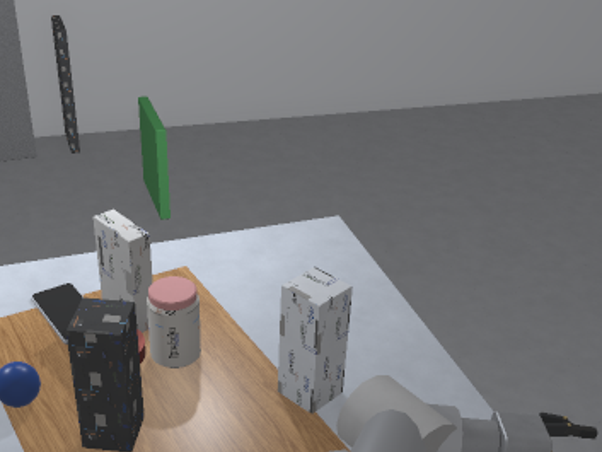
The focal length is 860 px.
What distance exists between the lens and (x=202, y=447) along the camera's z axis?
116.2cm

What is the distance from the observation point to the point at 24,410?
1208mm

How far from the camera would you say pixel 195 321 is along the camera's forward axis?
4.199ft

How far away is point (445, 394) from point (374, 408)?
28.4 cm

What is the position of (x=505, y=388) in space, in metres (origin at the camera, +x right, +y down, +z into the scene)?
(0.628, 0.501, 2.662)

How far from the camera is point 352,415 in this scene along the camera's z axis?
104.5cm

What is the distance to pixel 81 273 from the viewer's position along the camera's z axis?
152.4cm

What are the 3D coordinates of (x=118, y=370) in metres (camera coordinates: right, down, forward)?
(-0.233, 0.185, 1.072)

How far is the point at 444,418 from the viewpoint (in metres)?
1.024

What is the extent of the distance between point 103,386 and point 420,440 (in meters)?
0.411

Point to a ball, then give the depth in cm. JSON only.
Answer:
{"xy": [17, 384], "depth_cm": 117.6}

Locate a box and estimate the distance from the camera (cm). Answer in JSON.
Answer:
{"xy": [312, 338], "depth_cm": 116.8}

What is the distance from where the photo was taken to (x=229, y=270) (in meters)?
1.555

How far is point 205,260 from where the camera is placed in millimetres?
1581
